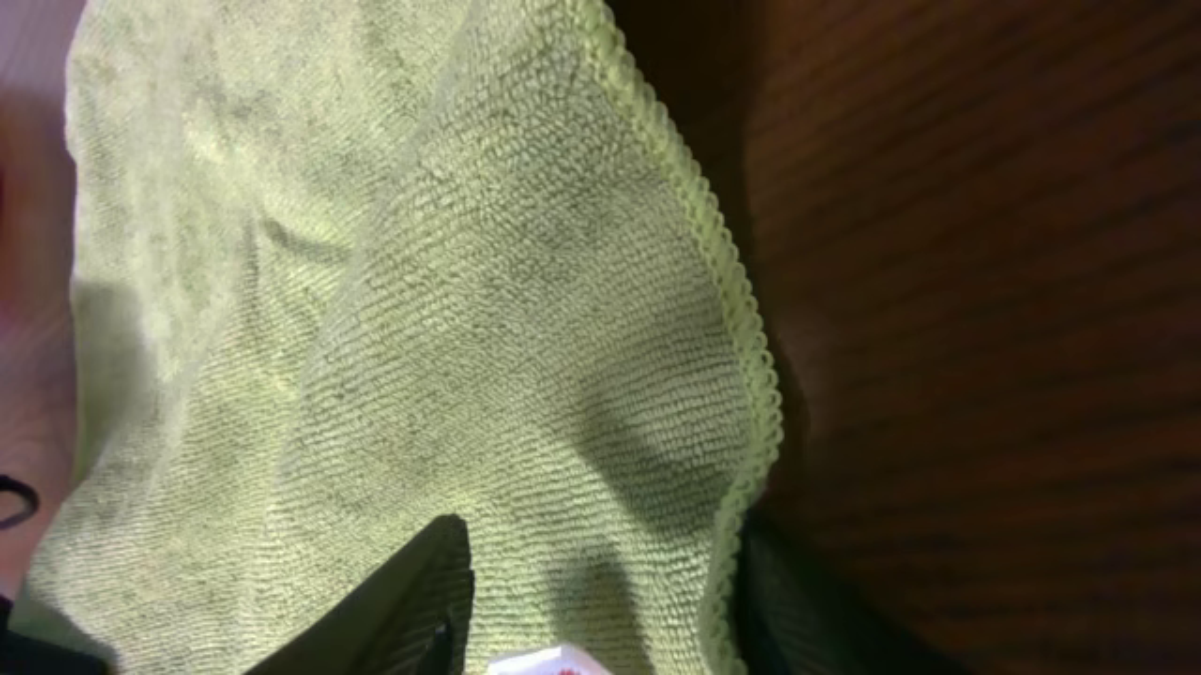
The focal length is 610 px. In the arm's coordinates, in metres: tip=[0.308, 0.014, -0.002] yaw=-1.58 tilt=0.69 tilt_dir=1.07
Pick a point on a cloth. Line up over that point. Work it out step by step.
Cloth: at (419, 325)
Where the gripper would land: (616, 543)
Gap right in the image ≈ -0.046 m
Gap up in the image ≈ 0.033 m
Image right, in the arm's axes = (cos(yaw), sin(yaw)) = (cos(-1.58), sin(-1.58)) = (-0.009, -1.000)
Image up, in the arm's axes = (-sin(yaw), cos(yaw)) = (1.000, -0.009)
Move = gap right × image right + gap up × image up = -0.046 × (-0.009, -1.000) + 0.033 × (1.000, -0.009) = (0.033, 0.046) m
Goal = tip + move = (0.308, 0.014) + (0.033, 0.046) = (0.341, 0.060) m
Length of the move = √(0.033² + 0.046²) = 0.057 m
Lined up before moving (within 0.02 m)? 0.057 ≥ 0.02, so no
